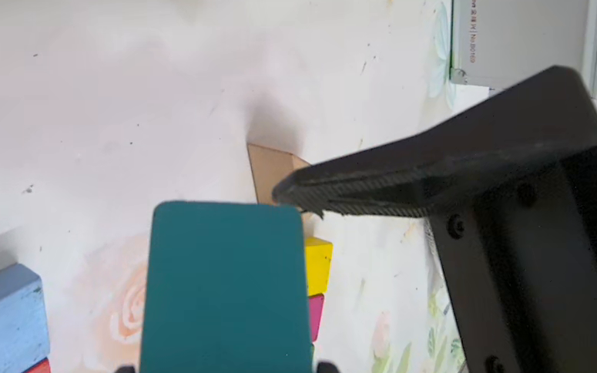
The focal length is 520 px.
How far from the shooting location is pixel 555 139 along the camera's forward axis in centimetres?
14.3

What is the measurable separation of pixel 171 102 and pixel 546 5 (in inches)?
15.18

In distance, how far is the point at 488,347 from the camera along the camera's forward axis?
0.601 ft

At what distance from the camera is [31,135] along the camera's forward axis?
169 millimetres

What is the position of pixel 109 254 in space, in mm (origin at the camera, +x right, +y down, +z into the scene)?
(-79, 25, 211)

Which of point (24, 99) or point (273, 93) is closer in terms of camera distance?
point (24, 99)

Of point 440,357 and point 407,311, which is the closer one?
point 407,311

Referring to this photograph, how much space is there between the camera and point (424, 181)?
157mm

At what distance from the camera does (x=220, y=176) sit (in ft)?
0.859

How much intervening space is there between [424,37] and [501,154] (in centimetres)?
34.8

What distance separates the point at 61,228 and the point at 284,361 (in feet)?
0.404

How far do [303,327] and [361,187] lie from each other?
58mm

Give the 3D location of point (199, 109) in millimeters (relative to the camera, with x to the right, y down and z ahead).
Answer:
(-47, -35, 239)

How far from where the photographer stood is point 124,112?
202 mm

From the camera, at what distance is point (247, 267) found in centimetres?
10.9

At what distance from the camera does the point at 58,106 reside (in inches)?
6.91

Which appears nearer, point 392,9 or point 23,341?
point 23,341
